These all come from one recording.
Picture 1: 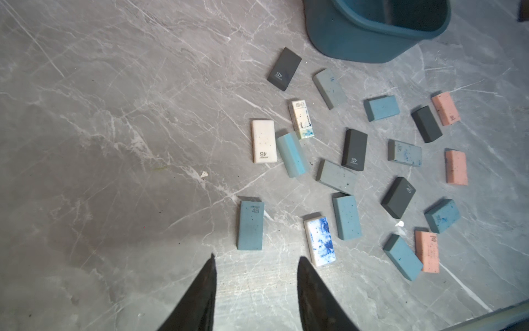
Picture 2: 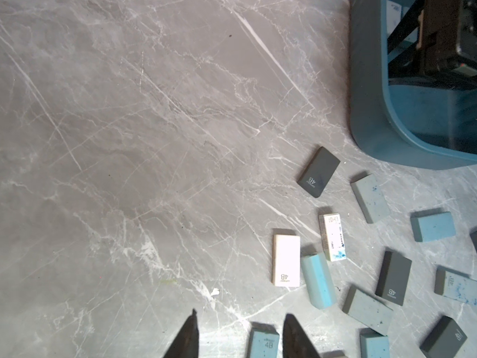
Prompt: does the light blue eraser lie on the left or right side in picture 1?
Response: Right.

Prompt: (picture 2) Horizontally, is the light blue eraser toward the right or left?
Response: Right.

